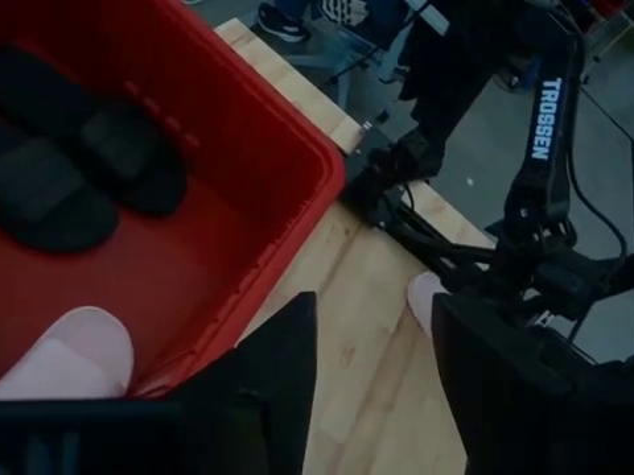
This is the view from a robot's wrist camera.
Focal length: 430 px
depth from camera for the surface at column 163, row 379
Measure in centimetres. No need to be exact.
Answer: Close to 35cm.
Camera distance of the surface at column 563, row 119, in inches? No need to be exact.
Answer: Roughly 19in from the viewpoint.
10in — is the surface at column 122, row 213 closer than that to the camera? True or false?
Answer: false
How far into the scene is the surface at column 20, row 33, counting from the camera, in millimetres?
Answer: I'd estimate 544mm.
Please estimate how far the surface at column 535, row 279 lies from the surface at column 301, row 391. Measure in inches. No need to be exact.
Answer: About 21in.
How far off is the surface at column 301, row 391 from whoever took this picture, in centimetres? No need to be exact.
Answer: The surface at column 301, row 391 sits about 8cm away.
